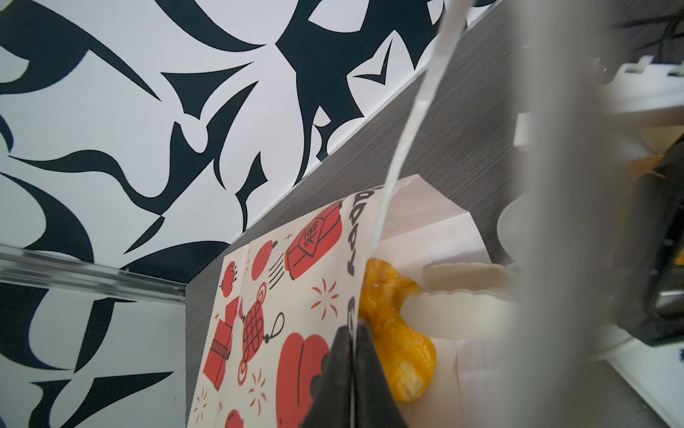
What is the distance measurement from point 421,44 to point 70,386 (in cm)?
73.8

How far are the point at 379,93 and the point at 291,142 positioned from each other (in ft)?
0.616

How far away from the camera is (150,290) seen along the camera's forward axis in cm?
48.2

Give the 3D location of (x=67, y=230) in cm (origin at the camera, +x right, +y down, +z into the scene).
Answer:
(-44.1, 3.8, 37.1)

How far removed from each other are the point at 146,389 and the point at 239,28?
55.1 cm

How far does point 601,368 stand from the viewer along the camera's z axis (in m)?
0.188

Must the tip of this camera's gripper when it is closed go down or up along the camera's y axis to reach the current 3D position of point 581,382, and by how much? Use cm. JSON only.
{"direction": "down", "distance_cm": 8.2}

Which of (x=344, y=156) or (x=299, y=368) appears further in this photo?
(x=344, y=156)

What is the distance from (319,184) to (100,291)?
1.413 feet

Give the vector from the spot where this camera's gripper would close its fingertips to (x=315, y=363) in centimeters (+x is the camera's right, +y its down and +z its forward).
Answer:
(-1.4, 1.0, 0.3)

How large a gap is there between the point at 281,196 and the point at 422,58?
37.0 centimetres

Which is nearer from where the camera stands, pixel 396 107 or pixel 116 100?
pixel 116 100

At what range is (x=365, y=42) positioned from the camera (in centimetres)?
39.1

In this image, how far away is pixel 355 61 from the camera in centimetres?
40.2

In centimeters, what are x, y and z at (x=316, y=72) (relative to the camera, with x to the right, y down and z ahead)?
(-5.6, -20.0, 38.7)

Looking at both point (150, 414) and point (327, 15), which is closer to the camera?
point (327, 15)

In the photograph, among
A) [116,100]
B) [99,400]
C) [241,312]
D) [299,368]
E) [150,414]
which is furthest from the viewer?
[150,414]

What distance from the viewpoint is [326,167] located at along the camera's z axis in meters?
0.446

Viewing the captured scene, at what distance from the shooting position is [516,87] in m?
0.323

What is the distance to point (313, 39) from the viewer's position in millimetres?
358

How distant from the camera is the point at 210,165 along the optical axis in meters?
0.405

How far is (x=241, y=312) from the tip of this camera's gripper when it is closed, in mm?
129

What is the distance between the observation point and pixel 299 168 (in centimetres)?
48.1

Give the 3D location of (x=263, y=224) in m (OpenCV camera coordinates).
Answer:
(-0.173, 0.036, 0.471)

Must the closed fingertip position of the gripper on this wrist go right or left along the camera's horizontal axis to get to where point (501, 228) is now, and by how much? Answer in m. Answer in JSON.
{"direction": "right", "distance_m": 0.159}

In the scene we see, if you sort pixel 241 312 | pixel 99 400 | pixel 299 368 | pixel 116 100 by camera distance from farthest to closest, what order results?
pixel 99 400, pixel 116 100, pixel 241 312, pixel 299 368

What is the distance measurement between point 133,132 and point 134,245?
0.701ft
